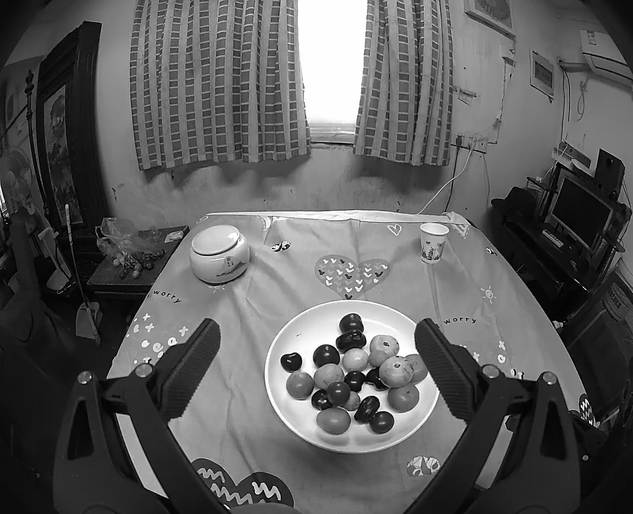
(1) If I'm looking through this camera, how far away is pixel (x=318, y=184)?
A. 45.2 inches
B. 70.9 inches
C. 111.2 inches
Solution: A
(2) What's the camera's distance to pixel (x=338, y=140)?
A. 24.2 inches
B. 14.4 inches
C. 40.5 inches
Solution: C
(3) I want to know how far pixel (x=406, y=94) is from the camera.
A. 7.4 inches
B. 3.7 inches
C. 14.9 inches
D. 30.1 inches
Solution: D
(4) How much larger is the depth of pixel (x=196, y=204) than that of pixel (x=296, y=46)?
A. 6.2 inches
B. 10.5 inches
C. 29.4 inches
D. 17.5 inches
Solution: D
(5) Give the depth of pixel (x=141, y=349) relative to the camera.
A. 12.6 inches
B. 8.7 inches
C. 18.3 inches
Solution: A
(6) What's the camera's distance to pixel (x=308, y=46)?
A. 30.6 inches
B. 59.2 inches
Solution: A
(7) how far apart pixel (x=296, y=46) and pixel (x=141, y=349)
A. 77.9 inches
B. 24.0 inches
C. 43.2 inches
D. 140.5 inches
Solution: C
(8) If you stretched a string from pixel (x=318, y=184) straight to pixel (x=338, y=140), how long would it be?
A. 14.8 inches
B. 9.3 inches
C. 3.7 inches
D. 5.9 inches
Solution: B
